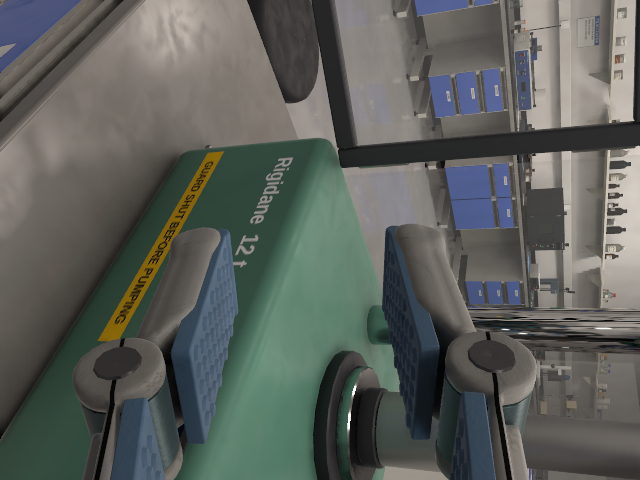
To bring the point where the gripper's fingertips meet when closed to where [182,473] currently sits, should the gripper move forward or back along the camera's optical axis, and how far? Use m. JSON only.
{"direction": "forward", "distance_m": 0.124}

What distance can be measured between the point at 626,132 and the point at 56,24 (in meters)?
0.43

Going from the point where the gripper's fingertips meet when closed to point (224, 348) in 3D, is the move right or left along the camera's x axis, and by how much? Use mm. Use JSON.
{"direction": "left", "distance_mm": 19}

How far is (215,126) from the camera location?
52.0 cm

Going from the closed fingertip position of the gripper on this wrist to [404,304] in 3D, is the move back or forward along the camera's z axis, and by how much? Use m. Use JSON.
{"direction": "back", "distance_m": 0.018}

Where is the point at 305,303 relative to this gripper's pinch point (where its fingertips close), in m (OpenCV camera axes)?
(-0.006, 0.024, 0.227)

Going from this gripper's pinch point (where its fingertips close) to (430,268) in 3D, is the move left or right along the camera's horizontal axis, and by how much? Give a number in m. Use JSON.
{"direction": "right", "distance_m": 0.026}

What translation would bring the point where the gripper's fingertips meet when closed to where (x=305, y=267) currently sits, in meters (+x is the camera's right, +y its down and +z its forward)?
(-0.006, 0.002, 0.229)

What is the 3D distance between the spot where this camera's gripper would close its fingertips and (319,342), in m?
0.25

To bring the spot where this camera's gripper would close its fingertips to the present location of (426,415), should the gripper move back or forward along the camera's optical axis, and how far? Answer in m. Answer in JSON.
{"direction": "back", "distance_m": 0.023}

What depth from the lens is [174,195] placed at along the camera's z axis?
418 millimetres

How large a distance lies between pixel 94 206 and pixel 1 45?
20.8cm

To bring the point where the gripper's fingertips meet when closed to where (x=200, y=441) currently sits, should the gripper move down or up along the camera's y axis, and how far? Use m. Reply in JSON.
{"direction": "down", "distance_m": 0.025}

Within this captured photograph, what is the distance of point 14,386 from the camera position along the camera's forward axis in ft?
1.05

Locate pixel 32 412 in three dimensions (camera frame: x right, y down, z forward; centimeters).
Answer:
(-14.9, 8.9, 30.9)

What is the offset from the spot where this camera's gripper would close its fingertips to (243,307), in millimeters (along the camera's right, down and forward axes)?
(-38, 22, 185)

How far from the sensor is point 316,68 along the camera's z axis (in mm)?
1546

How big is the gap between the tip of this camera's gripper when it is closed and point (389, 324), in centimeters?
2.1

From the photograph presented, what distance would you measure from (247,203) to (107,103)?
0.12m

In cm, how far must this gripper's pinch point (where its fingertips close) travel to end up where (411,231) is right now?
2.9
